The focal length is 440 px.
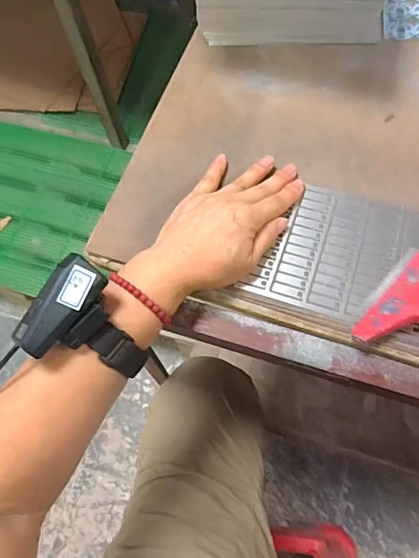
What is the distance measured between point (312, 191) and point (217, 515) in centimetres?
36.1

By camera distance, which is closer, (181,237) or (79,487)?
(181,237)

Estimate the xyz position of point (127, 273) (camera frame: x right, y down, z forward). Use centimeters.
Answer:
(-6.4, -0.4, 35.0)

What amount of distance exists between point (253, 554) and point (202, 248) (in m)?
0.350

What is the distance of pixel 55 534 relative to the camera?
3.266ft

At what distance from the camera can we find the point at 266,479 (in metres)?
1.006

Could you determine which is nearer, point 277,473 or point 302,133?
point 302,133

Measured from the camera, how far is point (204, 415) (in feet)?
1.815

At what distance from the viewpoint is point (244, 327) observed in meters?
0.380

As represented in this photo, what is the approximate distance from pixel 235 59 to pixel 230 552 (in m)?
0.532

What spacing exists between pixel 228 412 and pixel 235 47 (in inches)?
17.21

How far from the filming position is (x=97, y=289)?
0.307 m

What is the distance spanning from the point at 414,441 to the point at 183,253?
672 millimetres

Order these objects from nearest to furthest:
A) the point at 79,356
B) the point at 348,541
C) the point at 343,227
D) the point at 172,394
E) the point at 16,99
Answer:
the point at 79,356 < the point at 343,227 < the point at 172,394 < the point at 348,541 < the point at 16,99

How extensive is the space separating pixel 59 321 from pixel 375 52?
43.8cm

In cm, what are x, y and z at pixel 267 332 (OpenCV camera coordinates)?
(5.0, 4.6, 37.4)

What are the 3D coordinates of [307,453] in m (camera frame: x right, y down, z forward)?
(0.228, 0.404, 1.008)

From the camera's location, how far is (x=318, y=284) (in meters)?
0.377

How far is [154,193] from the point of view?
42.3cm

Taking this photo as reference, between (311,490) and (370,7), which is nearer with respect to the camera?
(370,7)

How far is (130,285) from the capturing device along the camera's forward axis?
1.093 ft

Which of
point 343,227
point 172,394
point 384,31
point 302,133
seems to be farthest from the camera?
point 172,394

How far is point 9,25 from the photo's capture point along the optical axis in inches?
62.35
